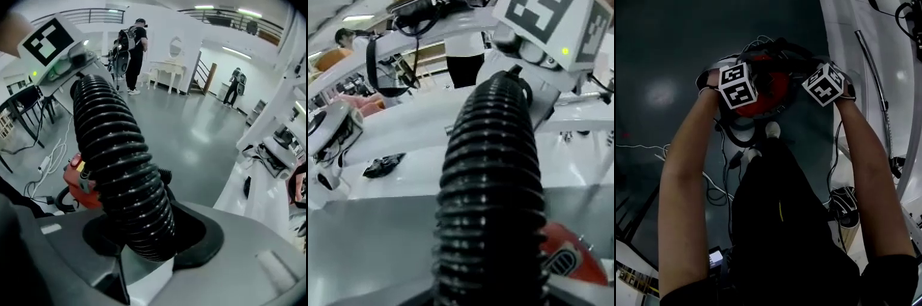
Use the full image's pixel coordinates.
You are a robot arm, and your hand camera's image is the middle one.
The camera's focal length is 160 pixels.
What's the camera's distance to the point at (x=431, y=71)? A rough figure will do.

The depth is 494 cm.

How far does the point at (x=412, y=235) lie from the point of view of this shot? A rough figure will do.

Looks like 70 cm.

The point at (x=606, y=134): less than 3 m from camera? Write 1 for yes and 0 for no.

1

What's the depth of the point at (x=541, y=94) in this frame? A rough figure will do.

About 15 cm.

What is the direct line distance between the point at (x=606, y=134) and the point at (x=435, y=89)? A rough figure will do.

Estimated: 351 cm.

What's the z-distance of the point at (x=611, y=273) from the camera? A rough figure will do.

Depth: 29 cm.

